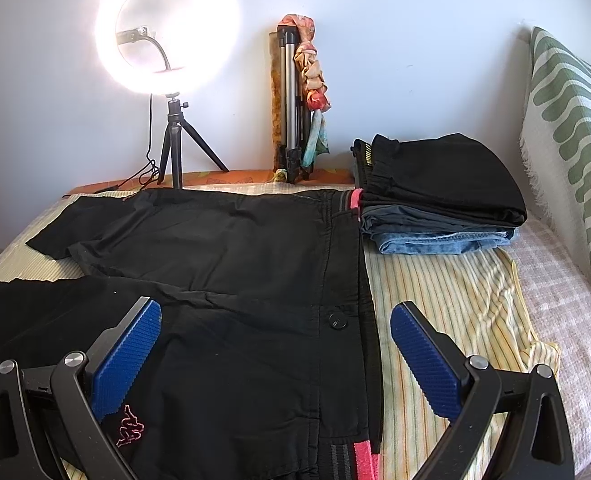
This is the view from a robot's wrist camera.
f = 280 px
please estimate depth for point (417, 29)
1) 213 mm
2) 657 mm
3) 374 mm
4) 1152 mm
3
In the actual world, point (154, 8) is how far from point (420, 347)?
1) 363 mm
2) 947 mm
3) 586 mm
3
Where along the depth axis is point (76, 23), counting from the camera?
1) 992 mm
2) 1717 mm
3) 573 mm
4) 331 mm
4
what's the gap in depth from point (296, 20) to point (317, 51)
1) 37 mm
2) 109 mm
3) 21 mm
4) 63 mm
4
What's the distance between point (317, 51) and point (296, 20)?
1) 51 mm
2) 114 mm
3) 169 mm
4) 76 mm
4
